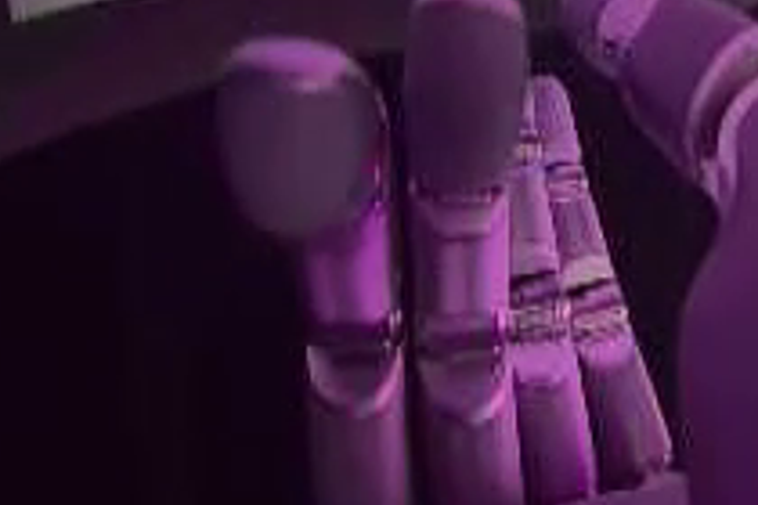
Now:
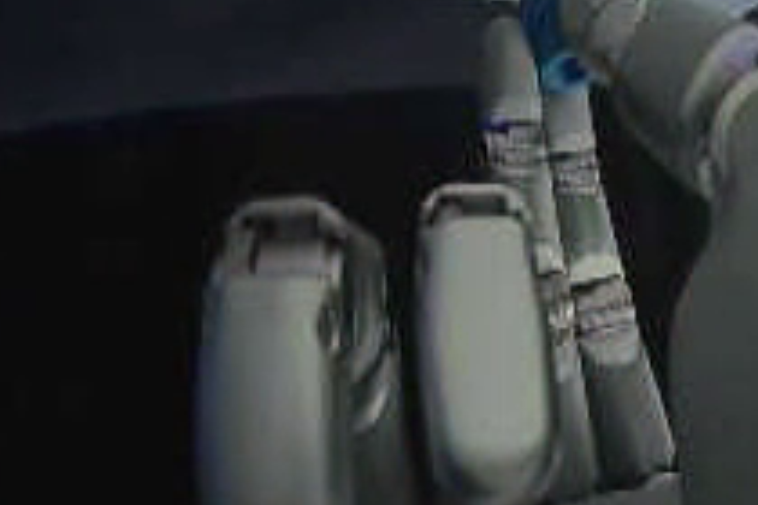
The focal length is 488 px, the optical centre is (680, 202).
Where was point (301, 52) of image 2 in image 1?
[388, 24]
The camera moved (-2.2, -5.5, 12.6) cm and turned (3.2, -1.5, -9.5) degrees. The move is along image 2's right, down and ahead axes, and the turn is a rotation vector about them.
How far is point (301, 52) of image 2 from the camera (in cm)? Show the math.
Same point in image 1: (388, 24)
Lens distortion: too large to triangulate
Depth ≈ 13.3 cm
